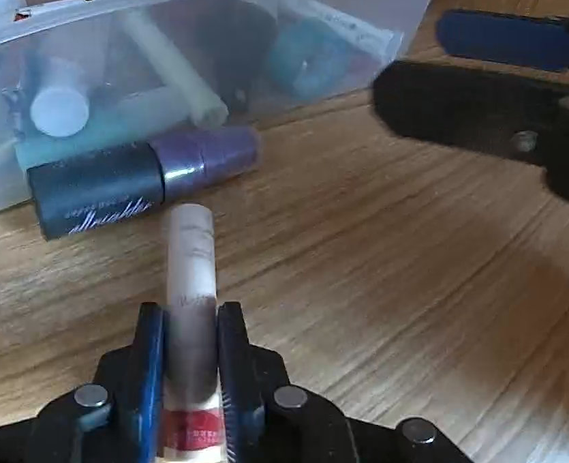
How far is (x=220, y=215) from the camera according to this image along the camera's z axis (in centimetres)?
15.6

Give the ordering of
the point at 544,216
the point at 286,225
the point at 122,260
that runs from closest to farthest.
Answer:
the point at 122,260 → the point at 286,225 → the point at 544,216

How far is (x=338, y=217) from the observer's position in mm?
169

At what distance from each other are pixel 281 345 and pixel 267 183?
0.07 meters

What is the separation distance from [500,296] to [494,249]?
25 mm

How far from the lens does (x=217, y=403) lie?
4.16 inches

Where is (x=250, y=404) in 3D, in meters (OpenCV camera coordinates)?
(-0.005, 0.034, 0.077)

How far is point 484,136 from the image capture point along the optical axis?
82 mm

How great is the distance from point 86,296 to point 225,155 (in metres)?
0.07

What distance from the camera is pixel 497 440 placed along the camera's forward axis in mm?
131

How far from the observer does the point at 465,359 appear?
0.15 meters

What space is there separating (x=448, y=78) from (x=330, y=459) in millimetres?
79

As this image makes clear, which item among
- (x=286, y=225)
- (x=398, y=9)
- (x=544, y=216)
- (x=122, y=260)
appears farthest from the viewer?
(x=544, y=216)

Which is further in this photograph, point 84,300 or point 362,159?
point 362,159

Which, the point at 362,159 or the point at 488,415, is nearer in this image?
the point at 488,415

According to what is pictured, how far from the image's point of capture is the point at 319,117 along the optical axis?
20.3 cm

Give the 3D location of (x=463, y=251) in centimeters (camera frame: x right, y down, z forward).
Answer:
(8.1, 0.9, 17.7)

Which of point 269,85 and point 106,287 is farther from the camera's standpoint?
point 269,85

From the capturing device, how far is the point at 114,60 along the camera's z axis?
0.11 meters

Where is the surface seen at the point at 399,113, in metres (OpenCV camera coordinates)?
(0.029, -0.028, 0.096)

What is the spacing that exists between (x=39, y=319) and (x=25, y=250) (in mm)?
28

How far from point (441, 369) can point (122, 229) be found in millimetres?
128

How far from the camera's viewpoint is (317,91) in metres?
0.20
